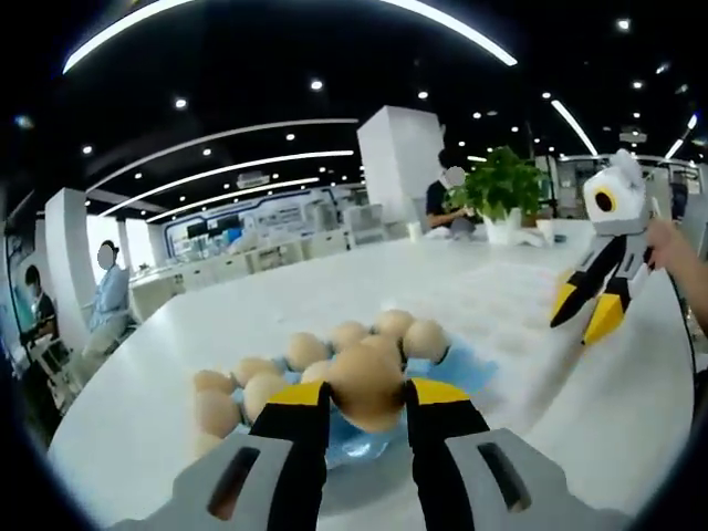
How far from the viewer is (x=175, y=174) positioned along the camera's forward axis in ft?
11.900

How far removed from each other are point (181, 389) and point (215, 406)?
16.0 centimetres

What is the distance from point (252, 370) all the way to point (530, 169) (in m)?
0.877

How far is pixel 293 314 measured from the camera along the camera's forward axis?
425 mm

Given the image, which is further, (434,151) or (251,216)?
(251,216)

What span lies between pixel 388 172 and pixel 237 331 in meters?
3.501

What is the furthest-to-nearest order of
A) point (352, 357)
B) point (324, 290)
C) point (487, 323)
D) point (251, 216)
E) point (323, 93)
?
point (251, 216) > point (323, 93) > point (324, 290) > point (487, 323) > point (352, 357)

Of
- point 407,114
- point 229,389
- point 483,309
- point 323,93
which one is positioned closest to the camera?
point 229,389

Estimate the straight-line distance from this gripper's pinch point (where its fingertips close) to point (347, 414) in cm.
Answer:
3.2

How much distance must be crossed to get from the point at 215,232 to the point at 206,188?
1.559 meters

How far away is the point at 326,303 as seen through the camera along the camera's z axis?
456 millimetres

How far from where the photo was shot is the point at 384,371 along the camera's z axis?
10.5cm

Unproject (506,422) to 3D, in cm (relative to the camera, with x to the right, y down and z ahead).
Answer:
(11.0, 11.5, 12.6)

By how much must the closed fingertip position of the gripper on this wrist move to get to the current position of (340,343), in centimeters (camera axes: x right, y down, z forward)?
(-1.8, 1.8, 9.1)

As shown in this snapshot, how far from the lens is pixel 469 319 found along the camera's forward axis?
23.8 centimetres

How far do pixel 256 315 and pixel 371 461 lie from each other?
396 millimetres

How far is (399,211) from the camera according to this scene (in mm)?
3389

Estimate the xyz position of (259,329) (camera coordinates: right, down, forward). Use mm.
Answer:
(-181, 103, 379)

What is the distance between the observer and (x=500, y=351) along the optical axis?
6.66 inches

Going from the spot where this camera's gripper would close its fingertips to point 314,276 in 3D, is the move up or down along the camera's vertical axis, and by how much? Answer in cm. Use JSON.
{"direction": "up", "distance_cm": 3.5}

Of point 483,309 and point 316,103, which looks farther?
point 316,103

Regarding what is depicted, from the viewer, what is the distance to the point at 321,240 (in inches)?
109.86

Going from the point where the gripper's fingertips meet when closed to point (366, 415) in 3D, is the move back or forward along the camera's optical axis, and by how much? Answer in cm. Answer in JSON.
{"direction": "back", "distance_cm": 2.8}

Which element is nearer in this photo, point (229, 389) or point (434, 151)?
point (229, 389)

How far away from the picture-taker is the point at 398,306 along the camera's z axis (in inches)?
12.02

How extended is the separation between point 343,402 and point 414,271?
0.503 metres

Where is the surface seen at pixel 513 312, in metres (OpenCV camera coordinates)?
(0.176, 0.048, 0.228)
